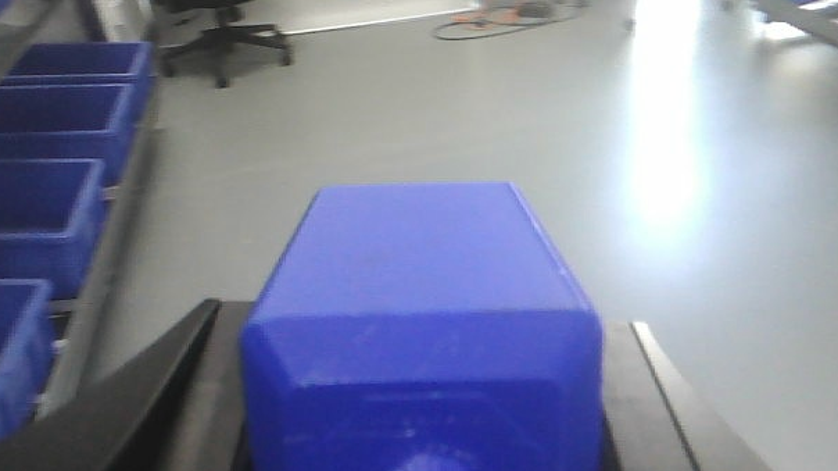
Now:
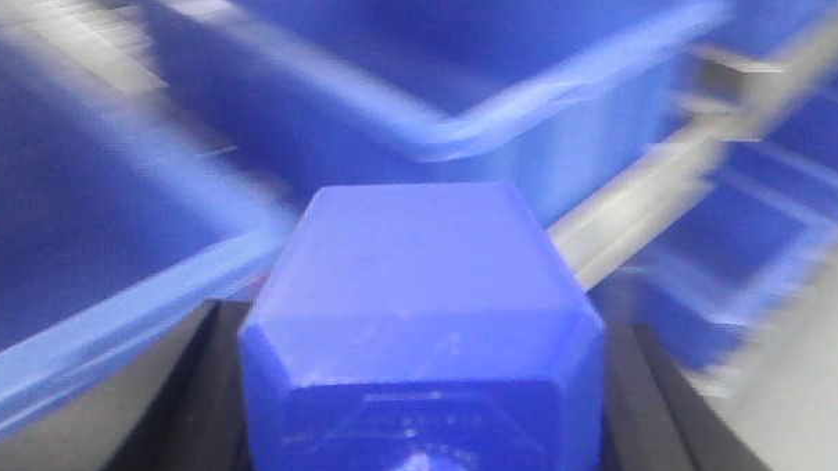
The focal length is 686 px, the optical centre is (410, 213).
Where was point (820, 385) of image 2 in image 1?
[713, 349]
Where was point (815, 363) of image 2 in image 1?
[708, 329]
